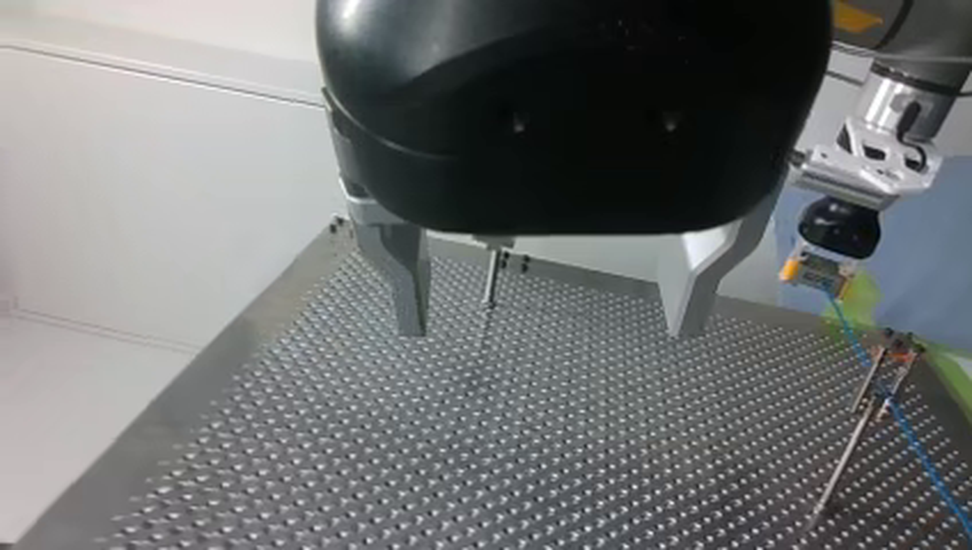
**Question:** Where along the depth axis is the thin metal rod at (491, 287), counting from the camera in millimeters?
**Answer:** Estimated at 838 mm.

